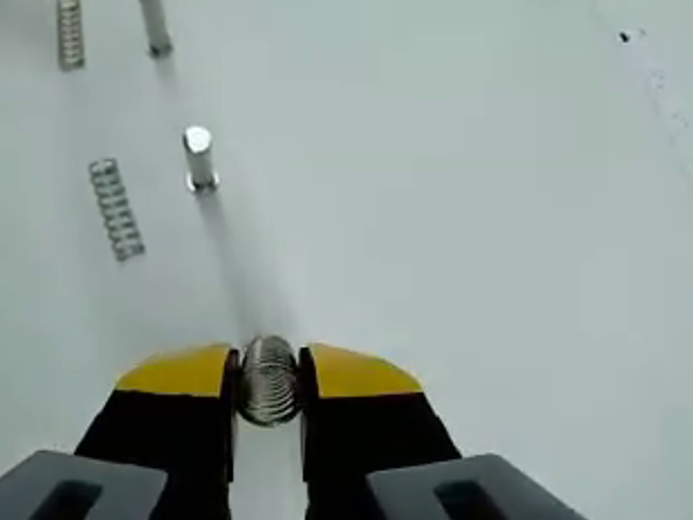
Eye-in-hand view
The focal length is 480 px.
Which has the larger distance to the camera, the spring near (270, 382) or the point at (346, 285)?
The point at (346, 285).
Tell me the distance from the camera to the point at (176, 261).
Approximately 22.8 centimetres.
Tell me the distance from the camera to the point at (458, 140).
Approximately 27.8 centimetres.
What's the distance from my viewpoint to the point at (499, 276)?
Approximately 26.8 centimetres.
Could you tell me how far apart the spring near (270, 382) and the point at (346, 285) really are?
Approximately 12.8 centimetres.
